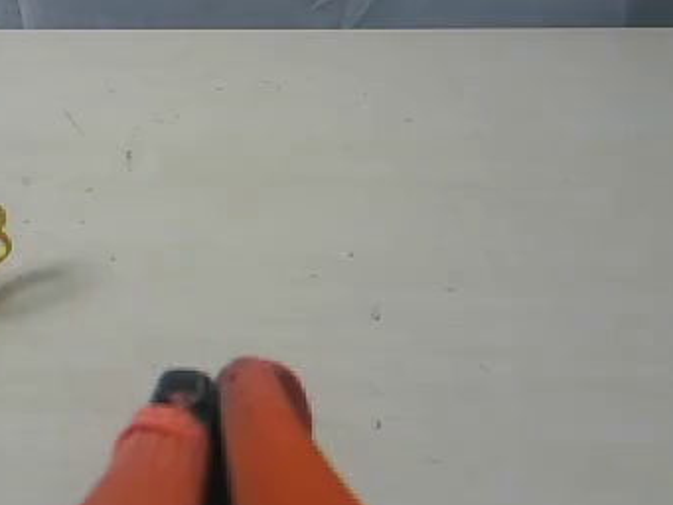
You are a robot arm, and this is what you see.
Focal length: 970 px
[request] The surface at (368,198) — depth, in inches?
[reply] Roughly 20.4 inches from the viewpoint.
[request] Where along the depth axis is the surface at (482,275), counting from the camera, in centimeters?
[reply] About 47.0 centimeters from the camera.
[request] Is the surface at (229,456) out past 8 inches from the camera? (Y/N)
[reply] N
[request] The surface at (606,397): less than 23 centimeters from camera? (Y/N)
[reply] N
